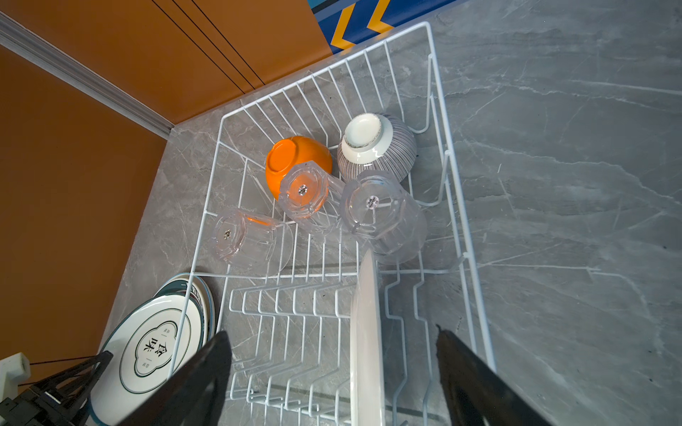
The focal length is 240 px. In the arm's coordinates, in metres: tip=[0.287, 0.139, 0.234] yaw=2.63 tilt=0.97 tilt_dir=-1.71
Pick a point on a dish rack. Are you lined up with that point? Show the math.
Dish rack: pixel (290, 308)
Where the gripper would land if lowered vertically: (375, 333)
Gap right in the image ≈ -0.188 m
Gap up in the image ≈ 0.021 m
Image right, in the arm's axes = (cos(yaw), sin(yaw)) = (cos(2.63), sin(2.63)) = (-0.872, 0.490)
Image up, in the arm's axes = (-sin(yaw), cos(yaw)) = (-0.490, -0.872)
Move = gap right * image right + gap up * image up = -0.188 * (-0.872, 0.490) + 0.021 * (-0.490, -0.872) = (0.154, -0.110) m
Target = tip + move = (0.287, 0.139) + (0.154, -0.110) = (0.441, 0.029) m
Length of the move = sqrt(0.154^2 + (-0.110)^2) = 0.189 m
Lined up (within 0.02 m)? 0.189 >= 0.02, so no
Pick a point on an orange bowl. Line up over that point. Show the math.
Orange bowl: pixel (297, 149)
Where the gripper would land if lowered vertically: (375, 333)
Gap right in the image ≈ -0.130 m
Gap up in the image ≈ 0.219 m
Image right, in the arm's axes = (cos(yaw), sin(yaw)) = (cos(2.63), sin(2.63)) = (-0.872, 0.490)
Image up, in the arm's axes = (-sin(yaw), cos(yaw)) = (-0.490, -0.872)
Move = gap right * image right + gap up * image up = -0.130 * (-0.872, 0.490) + 0.219 * (-0.490, -0.872) = (0.006, -0.255) m
Target = tip + move = (0.287, 0.139) + (0.006, -0.255) = (0.293, -0.116) m
Length of the move = sqrt(0.006^2 + (-0.255)^2) = 0.255 m
Lined up before moving (within 0.02 m)? 0.255 >= 0.02, so no
